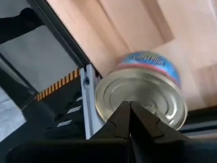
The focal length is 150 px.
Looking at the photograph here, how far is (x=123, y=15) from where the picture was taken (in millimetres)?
143

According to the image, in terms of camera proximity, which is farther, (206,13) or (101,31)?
(101,31)

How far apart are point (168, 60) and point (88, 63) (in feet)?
0.303

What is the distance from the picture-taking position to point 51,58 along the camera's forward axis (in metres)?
1.289

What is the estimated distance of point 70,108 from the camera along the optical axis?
0.368 meters

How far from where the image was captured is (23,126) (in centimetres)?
156.3

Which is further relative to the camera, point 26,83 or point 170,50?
point 26,83

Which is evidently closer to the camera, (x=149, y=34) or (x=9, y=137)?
(x=149, y=34)

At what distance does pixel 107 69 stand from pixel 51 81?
1.369 m

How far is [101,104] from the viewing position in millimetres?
154

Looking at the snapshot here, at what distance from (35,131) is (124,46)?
1.733 metres

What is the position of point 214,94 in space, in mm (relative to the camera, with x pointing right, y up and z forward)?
(112, -14, 156)

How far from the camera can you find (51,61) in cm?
131.1

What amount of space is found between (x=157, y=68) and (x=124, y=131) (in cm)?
7.8

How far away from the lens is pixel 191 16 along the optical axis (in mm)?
124

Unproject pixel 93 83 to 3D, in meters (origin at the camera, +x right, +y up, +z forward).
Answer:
(-0.017, -0.002, 0.182)

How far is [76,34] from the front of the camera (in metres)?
0.173
